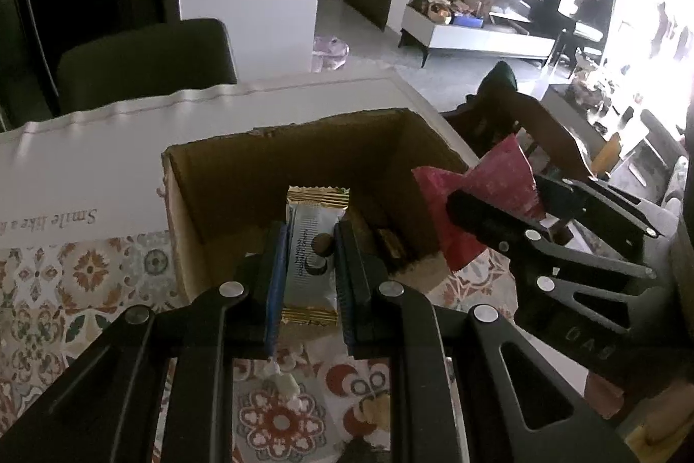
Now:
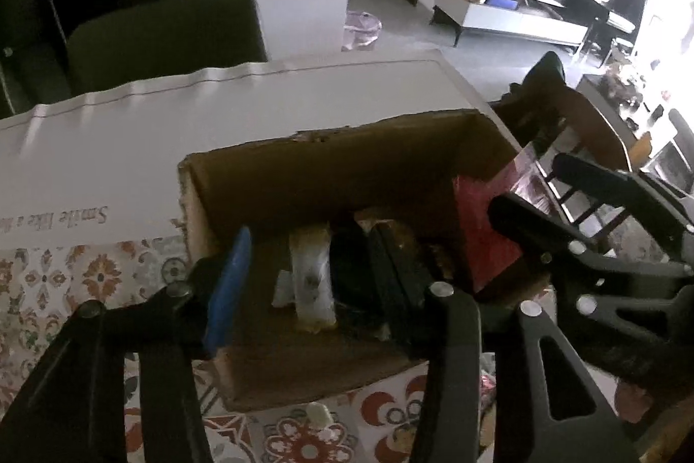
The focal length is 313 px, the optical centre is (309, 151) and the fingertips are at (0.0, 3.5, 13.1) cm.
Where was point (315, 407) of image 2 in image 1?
[283, 378]
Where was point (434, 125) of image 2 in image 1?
[369, 122]
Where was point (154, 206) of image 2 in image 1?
[138, 207]
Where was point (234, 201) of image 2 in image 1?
[213, 195]
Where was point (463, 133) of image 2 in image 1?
[397, 129]
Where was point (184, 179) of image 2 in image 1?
[167, 164]
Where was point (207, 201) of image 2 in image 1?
[186, 190]
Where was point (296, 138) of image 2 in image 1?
[252, 133]
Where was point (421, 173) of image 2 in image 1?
[366, 166]
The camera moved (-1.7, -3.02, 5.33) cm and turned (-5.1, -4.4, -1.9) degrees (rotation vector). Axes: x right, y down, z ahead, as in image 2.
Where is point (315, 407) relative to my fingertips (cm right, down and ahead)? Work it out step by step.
Same point in image 1: (283, 378)
Lens distortion: too large to triangulate
Depth ≈ 20.0 cm
Right of the camera ≈ 0.5 cm
Down from the camera ≈ 21.8 cm
From the fingertips = (right, down, depth) - fingertips = (0.5, 21.8, 20.0) - (0.0, 3.5, 13.1) = (0.5, 18.3, 6.9) cm
Between the fingers? no
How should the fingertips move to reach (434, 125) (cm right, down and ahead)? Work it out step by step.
Same point in image 1: (369, 122)
Lens distortion: too large to triangulate
Depth ≈ 22.3 cm
Right of the camera ≈ 9.5 cm
Down from the camera ≈ -1.9 cm
From the fingertips = (right, down, depth) - fingertips = (9.5, -1.9, 22.3) - (0.0, 3.5, 13.1) = (9.5, -5.4, 9.2) cm
Between the fingers? no
